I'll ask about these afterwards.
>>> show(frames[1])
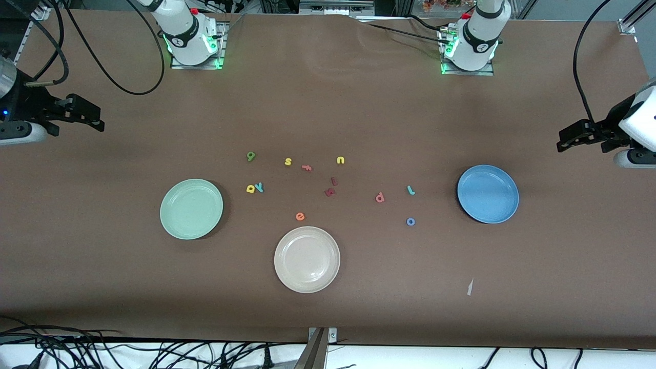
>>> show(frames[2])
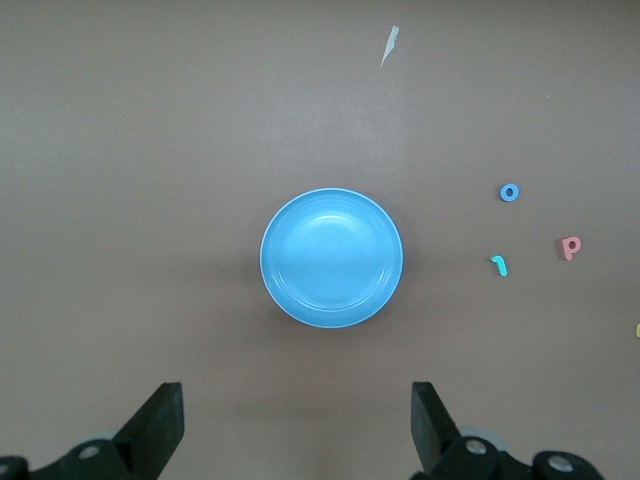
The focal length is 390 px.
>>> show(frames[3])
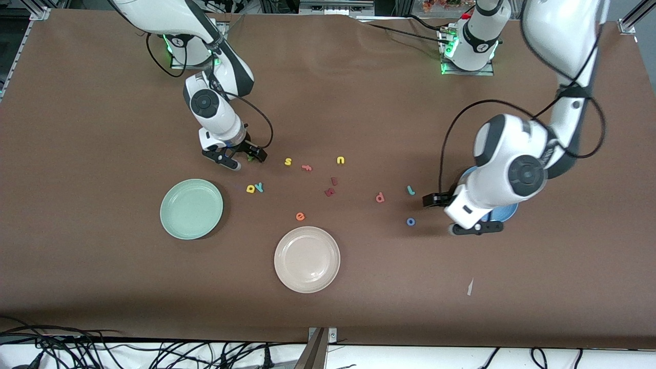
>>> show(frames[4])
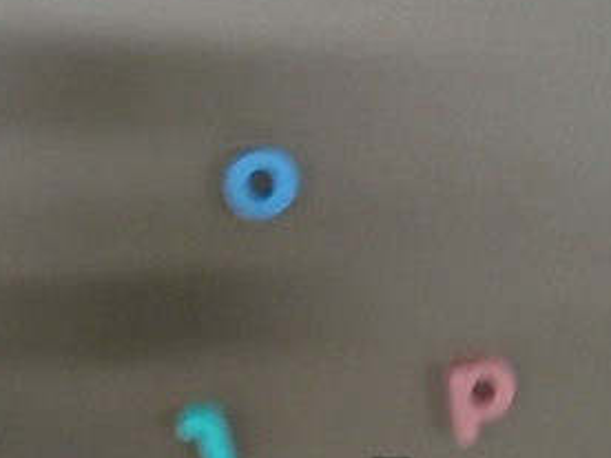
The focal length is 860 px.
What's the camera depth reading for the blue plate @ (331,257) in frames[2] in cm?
about 55.5 centimetres
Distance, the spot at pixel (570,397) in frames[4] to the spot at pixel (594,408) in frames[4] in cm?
about 1.2 centimetres
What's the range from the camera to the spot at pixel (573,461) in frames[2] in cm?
about 9.4 centimetres
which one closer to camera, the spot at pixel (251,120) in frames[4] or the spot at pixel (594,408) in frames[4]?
the spot at pixel (251,120) in frames[4]
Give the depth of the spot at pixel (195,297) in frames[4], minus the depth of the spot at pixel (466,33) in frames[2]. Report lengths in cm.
-19.4 centimetres
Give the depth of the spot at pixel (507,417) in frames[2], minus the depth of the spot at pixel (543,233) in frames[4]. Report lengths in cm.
25.6 centimetres
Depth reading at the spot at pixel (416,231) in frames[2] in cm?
about 55.5 centimetres
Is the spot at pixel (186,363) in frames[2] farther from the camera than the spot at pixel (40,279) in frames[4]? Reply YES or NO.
YES
